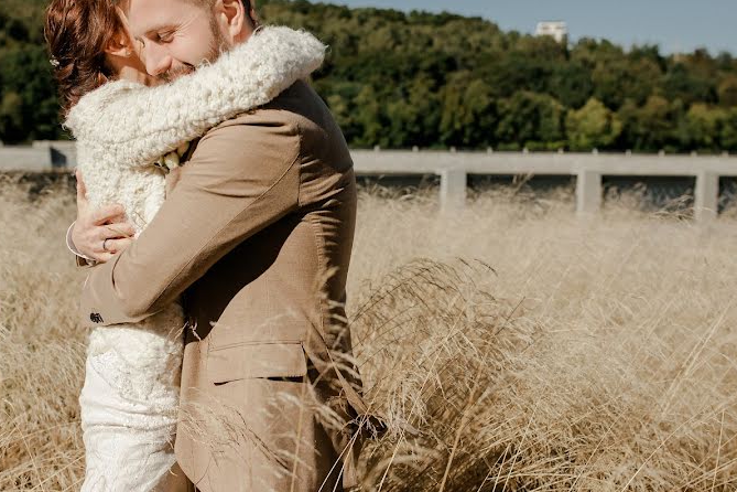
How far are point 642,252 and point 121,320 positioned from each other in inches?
180

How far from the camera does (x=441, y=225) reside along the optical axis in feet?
24.3

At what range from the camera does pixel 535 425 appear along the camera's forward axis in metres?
2.70

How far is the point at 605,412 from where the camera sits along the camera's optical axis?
2777mm

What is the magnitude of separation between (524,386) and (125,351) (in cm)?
149

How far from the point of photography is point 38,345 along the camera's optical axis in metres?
3.81

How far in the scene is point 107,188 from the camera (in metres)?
1.82

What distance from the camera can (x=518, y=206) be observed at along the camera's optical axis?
8765 mm

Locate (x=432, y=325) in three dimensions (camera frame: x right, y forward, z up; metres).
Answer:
(0.22, 2.59, -0.27)

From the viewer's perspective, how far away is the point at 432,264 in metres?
2.51

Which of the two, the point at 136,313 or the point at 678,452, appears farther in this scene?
the point at 678,452

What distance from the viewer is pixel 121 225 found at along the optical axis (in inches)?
71.4

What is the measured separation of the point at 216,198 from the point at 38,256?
4491 millimetres

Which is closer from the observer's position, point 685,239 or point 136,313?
point 136,313

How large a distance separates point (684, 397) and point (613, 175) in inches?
588

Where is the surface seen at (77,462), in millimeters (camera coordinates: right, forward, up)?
(-1134, 2933, -844)

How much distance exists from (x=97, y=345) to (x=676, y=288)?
3.72 meters

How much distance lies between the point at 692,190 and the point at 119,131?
18342 mm

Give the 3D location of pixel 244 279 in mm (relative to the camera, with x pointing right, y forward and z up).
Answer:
(-278, 1689, -75)

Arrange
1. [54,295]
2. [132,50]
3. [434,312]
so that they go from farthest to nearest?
1. [54,295]
2. [434,312]
3. [132,50]

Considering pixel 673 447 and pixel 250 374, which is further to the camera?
pixel 673 447

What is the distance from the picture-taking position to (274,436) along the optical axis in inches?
64.8

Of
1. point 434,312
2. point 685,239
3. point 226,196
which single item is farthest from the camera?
point 685,239
